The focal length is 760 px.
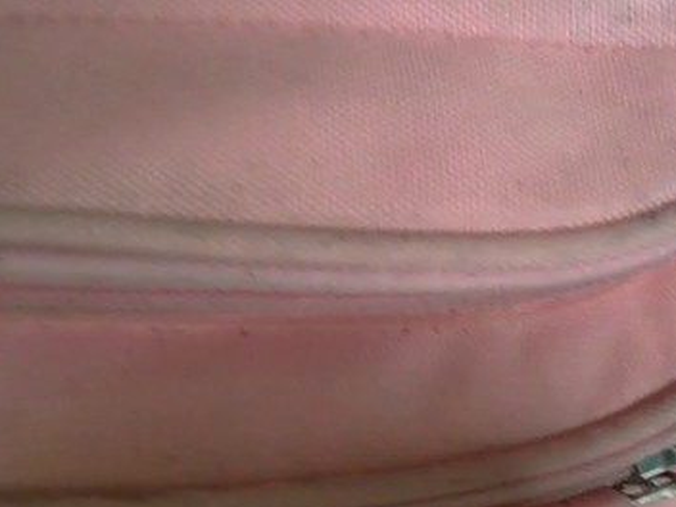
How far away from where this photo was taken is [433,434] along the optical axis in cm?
11.8

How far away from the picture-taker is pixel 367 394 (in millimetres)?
115

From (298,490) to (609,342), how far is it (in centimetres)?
5.5

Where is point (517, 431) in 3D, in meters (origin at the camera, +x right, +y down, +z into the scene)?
(0.029, 0.029, 0.119)

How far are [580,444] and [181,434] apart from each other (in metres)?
0.063

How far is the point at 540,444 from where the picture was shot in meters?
0.119

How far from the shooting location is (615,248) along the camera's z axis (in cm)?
10.5

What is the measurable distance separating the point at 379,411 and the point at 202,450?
2.7cm

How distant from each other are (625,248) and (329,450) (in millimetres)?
54

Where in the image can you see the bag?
(313, 131)

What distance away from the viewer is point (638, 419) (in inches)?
4.69

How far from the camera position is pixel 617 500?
12.5cm

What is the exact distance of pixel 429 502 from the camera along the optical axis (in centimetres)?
11.8

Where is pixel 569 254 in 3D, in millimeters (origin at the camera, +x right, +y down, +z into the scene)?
(33, 0, 105)

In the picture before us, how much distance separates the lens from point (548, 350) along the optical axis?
0.387 ft
